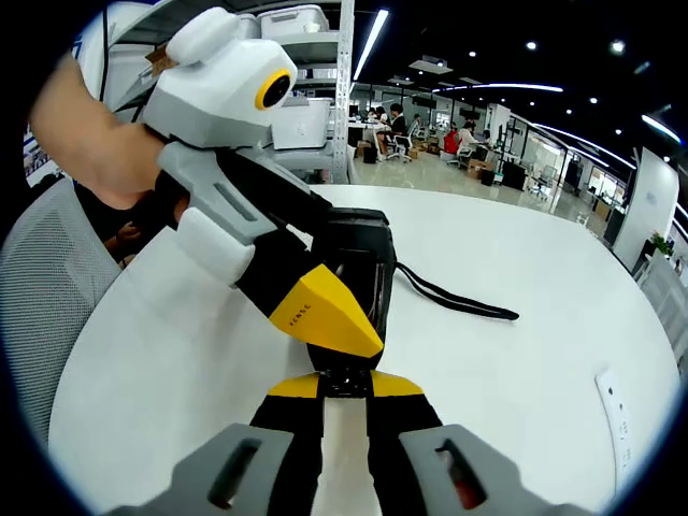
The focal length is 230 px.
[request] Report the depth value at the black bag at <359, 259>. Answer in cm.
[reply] It's roughly 10.2 centimetres from the lens.
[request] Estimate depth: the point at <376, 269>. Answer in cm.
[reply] It's roughly 10.3 centimetres from the lens.
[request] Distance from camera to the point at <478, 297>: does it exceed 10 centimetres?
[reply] yes
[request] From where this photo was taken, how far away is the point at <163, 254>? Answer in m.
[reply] Its depth is about 0.232 metres.
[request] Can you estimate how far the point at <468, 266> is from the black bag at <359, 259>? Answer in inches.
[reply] Somewhere around 7.4 inches.
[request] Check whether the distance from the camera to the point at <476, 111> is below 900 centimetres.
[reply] yes
